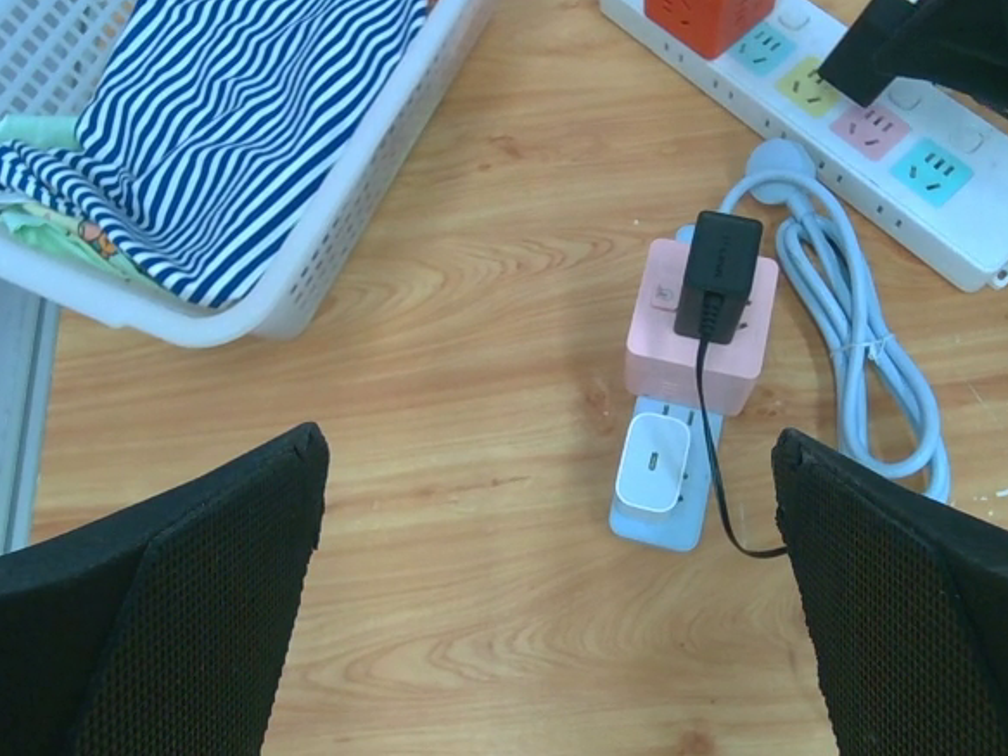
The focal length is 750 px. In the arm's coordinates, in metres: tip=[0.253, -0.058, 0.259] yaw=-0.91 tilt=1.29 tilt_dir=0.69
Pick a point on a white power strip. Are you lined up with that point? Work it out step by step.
White power strip: pixel (950, 185)
Where the gripper would land if it went straight down: (595, 584)
Error right in the picture ≈ 0.195 m
Error up in the picture ≈ 0.205 m
Picture right, in the arm's axes = (cos(yaw), sin(yaw)) = (cos(-0.91), sin(-0.91)) = (0.614, -0.790)
Picture up, in the arm's axes = (-sin(yaw), cos(yaw)) = (0.790, 0.614)
Move = error right × picture right + error up × picture up = 0.195 × (0.614, -0.790) + 0.205 × (0.790, 0.614) = (0.282, -0.028) m
Target = tip + move = (0.253, -0.058) + (0.282, -0.028) = (0.535, -0.086) m
Length of the move = √(0.282² + (-0.028)²) = 0.283 m
Lined up (within 0.02 m)? 0.283 ≥ 0.02, so no
